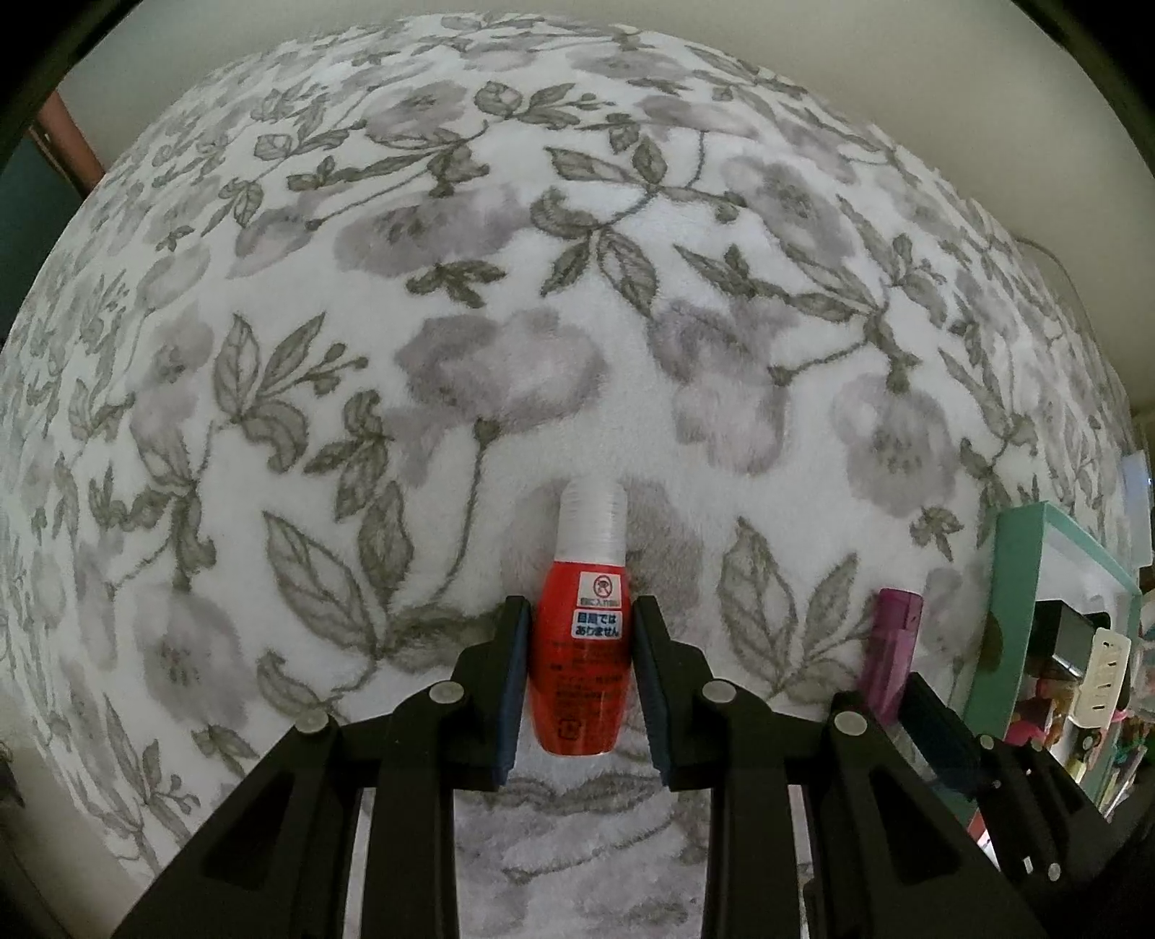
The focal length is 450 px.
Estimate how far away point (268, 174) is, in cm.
15.4
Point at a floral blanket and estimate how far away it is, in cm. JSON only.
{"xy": [506, 326], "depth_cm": 14.1}
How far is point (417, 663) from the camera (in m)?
0.121
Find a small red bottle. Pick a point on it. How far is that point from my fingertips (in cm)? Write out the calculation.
Where the fingertips would meet: at (574, 613), depth ≈ 13.1 cm
Small red bottle: at (580, 661), depth ≈ 10.4 cm
Ahead = object depth − fingertip depth = 10.4 − 13.1 = -2.7 cm
Right of the fingertips ≈ 0.1 cm
Down from the fingertips ≈ 0.6 cm
Straight-line distance = √(ahead² + right² + down²) = √((-2.7)² + 0.1² + 0.6²) = 2.8 cm
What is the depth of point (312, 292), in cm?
14.0
